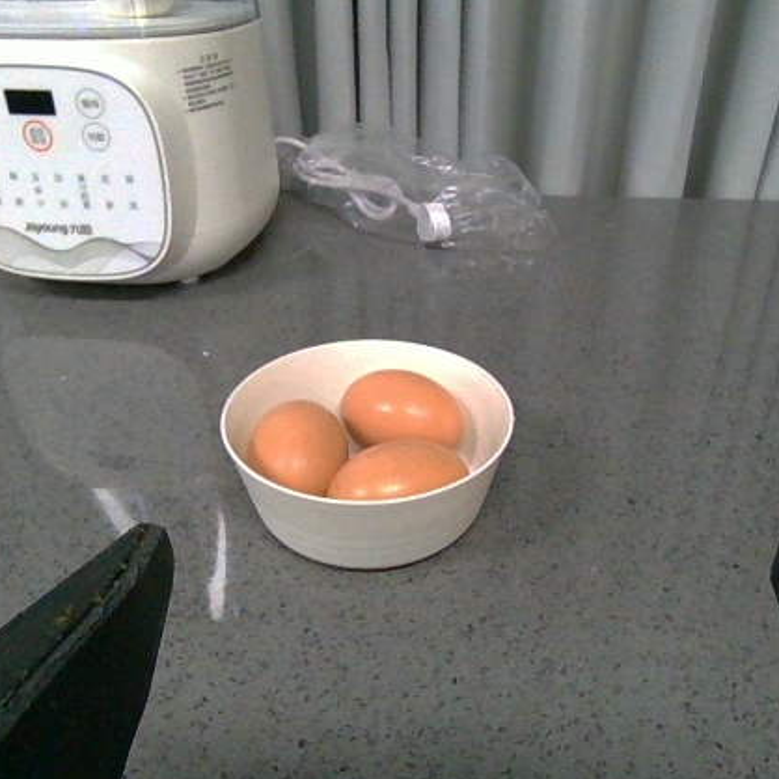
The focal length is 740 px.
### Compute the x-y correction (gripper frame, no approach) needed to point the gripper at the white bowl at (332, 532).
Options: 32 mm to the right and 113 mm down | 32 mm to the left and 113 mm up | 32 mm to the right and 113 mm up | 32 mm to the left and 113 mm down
32 mm to the left and 113 mm down

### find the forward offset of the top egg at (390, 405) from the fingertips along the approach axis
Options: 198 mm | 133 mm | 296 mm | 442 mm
198 mm

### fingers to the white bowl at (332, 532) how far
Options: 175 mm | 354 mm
175 mm

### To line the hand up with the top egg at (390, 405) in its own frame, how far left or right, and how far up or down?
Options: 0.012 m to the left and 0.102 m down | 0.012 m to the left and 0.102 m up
0.012 m to the left and 0.102 m down

